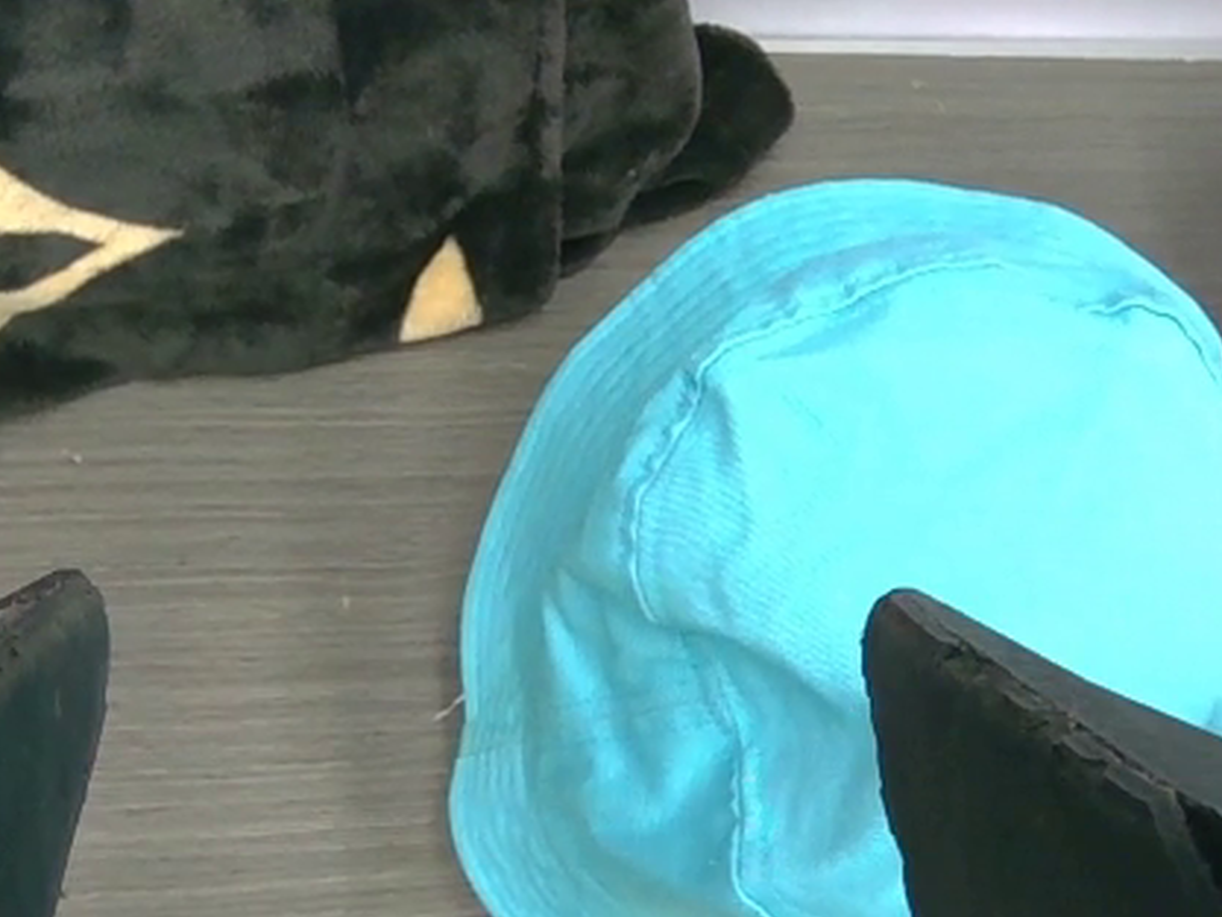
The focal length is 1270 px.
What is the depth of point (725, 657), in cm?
26.3
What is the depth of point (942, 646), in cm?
12.3
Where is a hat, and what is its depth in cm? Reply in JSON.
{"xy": [898, 396], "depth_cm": 24.8}
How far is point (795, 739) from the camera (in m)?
0.258
